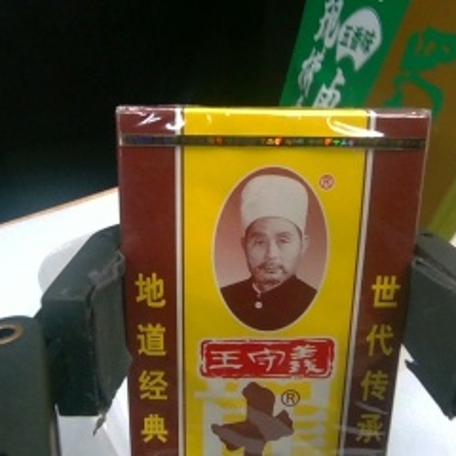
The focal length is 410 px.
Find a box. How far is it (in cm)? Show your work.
Position in the image: (270, 194)
Edge pixels: (126, 281), (407, 281)
Apparent span = 407 - 126 = 281 px
Real span ≈ 5.7 cm
Depth = focal length · real span / apparent span = 410 · 5.7 / 281 = 8.3 cm
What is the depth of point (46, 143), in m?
1.159
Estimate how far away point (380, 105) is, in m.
0.158
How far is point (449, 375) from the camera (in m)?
0.073
